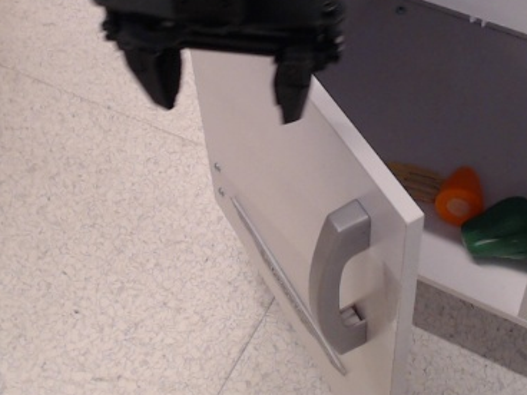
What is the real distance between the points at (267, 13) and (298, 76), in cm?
3.3
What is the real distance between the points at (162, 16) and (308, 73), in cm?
6.4
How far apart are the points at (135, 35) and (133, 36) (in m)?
0.001
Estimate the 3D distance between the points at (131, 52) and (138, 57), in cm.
0.4
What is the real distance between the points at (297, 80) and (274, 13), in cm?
3.5
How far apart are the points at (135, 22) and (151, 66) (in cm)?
2.1
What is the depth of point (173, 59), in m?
0.39
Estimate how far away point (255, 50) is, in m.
0.36
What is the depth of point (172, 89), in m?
0.40
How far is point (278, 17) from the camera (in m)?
0.34
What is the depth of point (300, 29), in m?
0.35
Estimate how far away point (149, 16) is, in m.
0.36
